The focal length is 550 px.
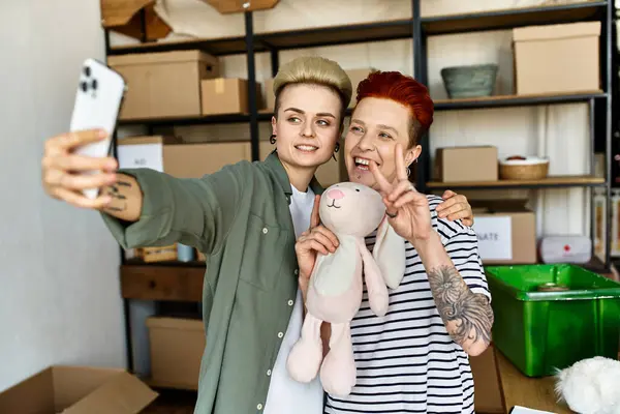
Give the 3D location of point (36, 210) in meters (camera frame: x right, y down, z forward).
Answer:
(-1.19, 0.02, 2.38)

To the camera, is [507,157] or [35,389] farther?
[507,157]

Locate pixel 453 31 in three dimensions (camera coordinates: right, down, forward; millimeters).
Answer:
(768, -940, 2926)

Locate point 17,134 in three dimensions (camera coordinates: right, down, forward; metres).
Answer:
(-1.23, -0.30, 2.28)

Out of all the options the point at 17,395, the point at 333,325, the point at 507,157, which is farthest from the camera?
the point at 507,157

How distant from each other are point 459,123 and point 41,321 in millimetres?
2296

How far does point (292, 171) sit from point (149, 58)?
77.4 inches

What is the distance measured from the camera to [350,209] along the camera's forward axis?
1.05 m

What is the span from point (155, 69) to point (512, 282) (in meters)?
2.09

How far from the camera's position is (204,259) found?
2.88m

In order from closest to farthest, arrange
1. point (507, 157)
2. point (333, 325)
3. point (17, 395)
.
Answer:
point (333, 325) → point (17, 395) → point (507, 157)

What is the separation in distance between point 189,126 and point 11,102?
119 cm

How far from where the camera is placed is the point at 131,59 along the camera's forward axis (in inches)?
115

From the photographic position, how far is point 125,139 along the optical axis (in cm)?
298

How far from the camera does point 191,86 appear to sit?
2.85m

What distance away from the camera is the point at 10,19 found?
7.44 feet

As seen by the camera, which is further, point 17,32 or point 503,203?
point 503,203

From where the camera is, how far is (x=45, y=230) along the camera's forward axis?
96.3 inches

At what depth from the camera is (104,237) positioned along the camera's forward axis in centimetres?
294

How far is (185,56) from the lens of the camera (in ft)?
9.29

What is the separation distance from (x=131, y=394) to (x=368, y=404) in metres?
1.37

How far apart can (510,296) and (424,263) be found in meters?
0.57
